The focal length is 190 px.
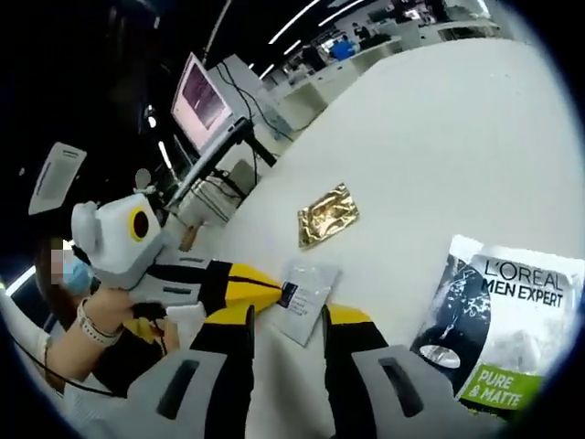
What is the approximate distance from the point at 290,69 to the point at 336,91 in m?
2.72

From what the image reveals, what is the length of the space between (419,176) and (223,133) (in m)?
0.43

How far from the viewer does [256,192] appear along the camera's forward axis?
39.1cm

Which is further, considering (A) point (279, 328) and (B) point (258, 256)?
(B) point (258, 256)

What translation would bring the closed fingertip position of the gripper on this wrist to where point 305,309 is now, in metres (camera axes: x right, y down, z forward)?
(0.001, 0.013, 0.009)

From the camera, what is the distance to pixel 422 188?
0.416 ft

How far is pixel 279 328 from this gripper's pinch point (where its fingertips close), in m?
0.04

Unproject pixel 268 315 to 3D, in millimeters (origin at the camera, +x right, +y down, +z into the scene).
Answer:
(-19, 85, 157)

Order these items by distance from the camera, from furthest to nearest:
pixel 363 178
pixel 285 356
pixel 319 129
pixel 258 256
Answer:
pixel 319 129
pixel 258 256
pixel 363 178
pixel 285 356

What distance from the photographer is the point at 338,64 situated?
171.5cm

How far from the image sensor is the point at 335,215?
0.598 ft

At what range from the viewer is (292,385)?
0.316 feet

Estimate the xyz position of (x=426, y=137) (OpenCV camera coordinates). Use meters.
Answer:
(0.145, -0.088, 0.153)

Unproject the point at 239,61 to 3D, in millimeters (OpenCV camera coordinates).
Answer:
(-1194, -3769, 3337)

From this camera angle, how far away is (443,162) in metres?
0.12

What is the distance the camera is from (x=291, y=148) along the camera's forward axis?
1.411ft

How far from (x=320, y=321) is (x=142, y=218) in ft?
0.54

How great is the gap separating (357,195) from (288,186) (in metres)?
0.15

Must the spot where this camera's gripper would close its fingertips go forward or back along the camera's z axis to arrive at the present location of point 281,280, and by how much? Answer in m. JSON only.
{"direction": "forward", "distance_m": 0.050}

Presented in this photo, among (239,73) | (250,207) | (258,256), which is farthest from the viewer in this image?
(239,73)

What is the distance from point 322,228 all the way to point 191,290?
0.427 ft

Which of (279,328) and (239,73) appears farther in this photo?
(239,73)

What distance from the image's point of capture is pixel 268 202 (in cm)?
31.4

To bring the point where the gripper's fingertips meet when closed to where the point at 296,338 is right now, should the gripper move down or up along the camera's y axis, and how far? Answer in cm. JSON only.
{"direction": "down", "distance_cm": 3.1}

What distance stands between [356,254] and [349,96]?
48.0 centimetres

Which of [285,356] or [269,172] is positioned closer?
[285,356]

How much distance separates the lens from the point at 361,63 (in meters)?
1.64
